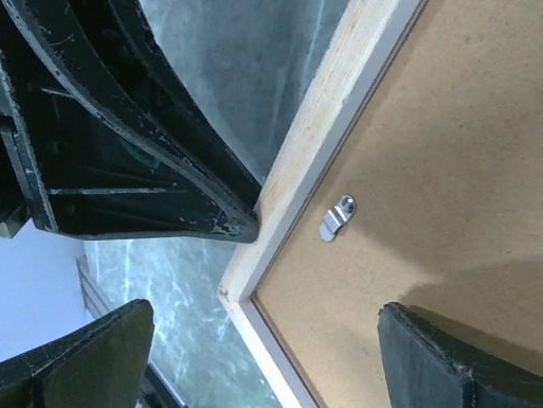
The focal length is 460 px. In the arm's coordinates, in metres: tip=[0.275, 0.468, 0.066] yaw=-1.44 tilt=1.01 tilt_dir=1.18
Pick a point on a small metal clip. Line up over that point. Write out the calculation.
Small metal clip: at (339, 214)
Spot straight below the gripper: (350, 278)
Error right in the picture ≈ -0.007 m
Error up in the picture ≈ 0.023 m
Picture right, in the arm's axes = (cos(yaw), sin(yaw)) = (cos(-1.44), sin(-1.44)) = (0.130, -0.991)
Picture up, in the arm's axes = (-sin(yaw), cos(yaw)) = (0.991, 0.130)
Move = error right × picture right + error up × picture up = -0.007 × (0.130, -0.991) + 0.023 × (0.991, 0.130) = (0.022, 0.010) m
Goal = tip + move = (0.275, 0.468) + (0.022, 0.010) = (0.297, 0.478) m
Length of the move = √(0.022² + 0.010²) = 0.024 m
Already lined up (within 0.02 m)? 0.024 ≥ 0.02, so no
